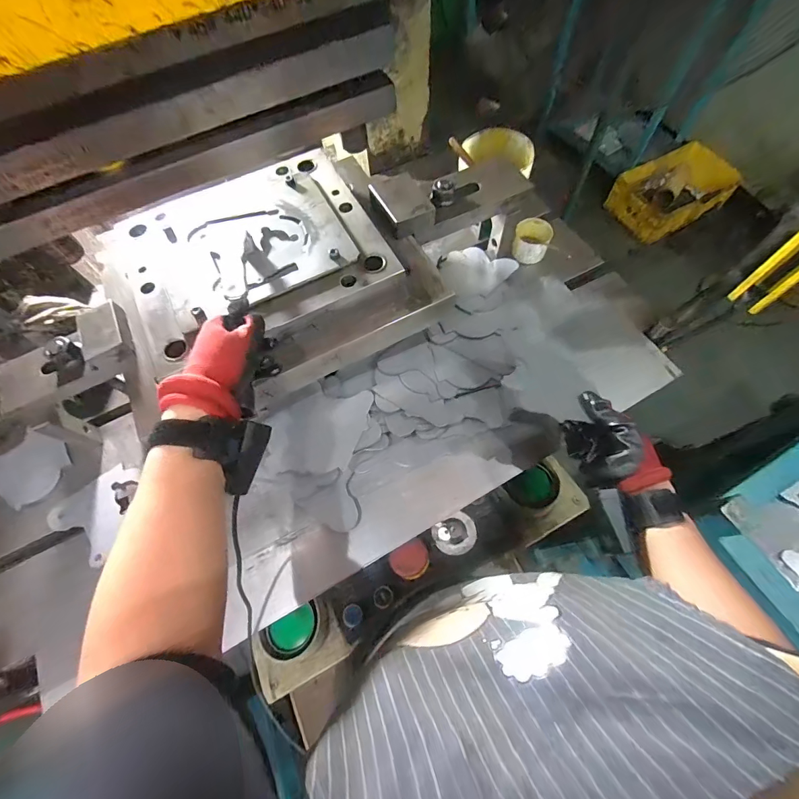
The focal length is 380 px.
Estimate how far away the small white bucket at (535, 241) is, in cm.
71.3
